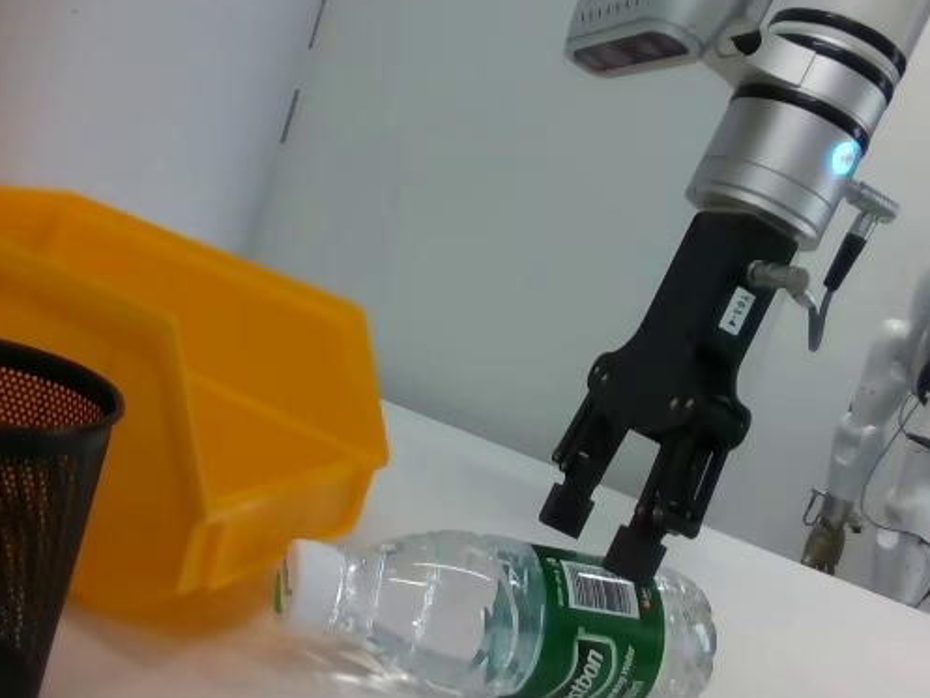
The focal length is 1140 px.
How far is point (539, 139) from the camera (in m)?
0.846
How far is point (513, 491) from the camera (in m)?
0.732
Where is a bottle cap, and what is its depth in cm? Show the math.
Location: (311, 566)
Edge pixels: (299, 627), (320, 543)
Apparent span = sqrt((320 - 299)**2 + (627 - 543)**2) = 87 px
True span ~ 3.1 cm
Distance = focal length * true span / apparent span = 1140 * 3.1 / 87 = 40.6 cm
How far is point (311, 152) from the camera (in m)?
0.904
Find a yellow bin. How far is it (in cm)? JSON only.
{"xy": [249, 435], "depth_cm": 53.2}
